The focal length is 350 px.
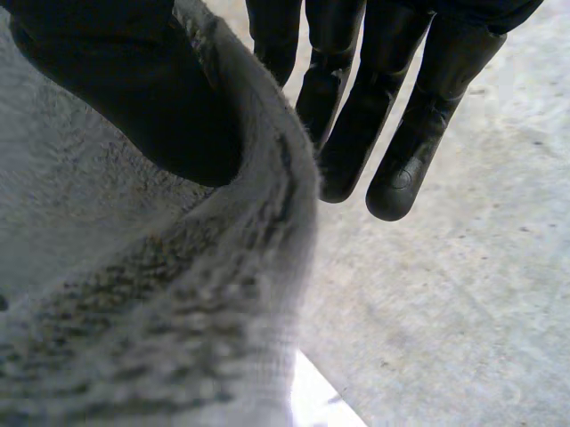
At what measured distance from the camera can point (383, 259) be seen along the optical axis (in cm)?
64.7

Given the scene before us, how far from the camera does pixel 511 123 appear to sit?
591 mm

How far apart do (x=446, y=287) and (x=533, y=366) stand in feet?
0.579

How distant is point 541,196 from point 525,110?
14.6 centimetres

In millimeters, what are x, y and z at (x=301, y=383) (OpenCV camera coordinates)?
(34, 303, 611)

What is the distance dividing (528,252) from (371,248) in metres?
0.254

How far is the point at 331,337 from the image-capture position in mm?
671

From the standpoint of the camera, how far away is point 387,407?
0.636m

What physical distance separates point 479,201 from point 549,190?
0.106 m

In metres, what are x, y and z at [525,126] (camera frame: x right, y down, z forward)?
(0.410, -0.141, 0.584)

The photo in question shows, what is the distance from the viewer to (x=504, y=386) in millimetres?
581

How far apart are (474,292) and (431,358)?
14.0 centimetres

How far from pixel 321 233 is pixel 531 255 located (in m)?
0.353

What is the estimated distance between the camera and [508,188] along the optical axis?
589mm

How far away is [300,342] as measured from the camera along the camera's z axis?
68.9 cm

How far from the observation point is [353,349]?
659mm

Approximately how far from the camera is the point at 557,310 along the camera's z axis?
562mm

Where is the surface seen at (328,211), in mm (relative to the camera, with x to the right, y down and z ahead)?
(89, 1, 680)
